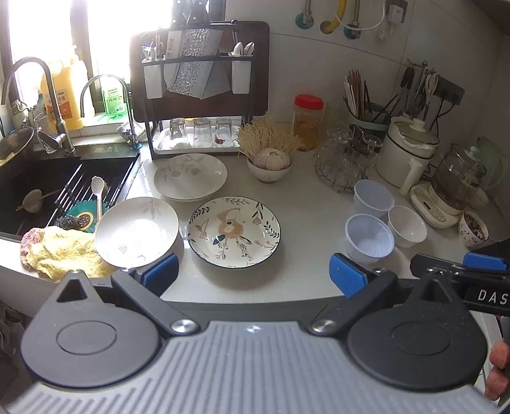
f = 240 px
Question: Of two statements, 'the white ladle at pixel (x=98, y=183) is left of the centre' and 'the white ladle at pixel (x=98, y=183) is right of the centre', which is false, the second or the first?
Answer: The second.

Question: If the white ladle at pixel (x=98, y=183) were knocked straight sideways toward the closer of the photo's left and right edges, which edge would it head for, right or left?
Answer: Left.

